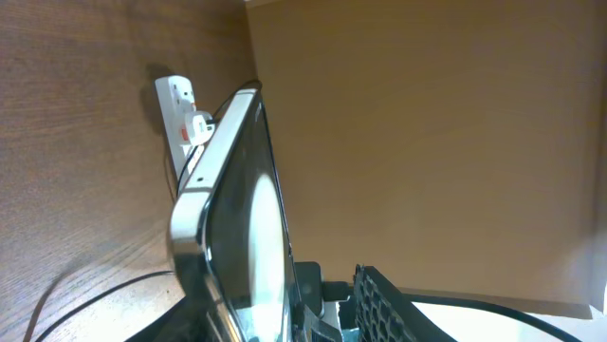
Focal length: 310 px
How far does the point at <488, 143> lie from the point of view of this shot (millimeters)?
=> Somewhere near 711 millimeters.
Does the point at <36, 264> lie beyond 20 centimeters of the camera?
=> Yep.
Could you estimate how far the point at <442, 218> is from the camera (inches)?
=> About 30.8 inches.
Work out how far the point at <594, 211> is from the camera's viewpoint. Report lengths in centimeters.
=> Maybe 67.8 centimeters.
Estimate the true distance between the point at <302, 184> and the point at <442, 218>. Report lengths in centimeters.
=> About 38.0 centimeters apart.
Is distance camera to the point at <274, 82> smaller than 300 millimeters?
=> Nope.
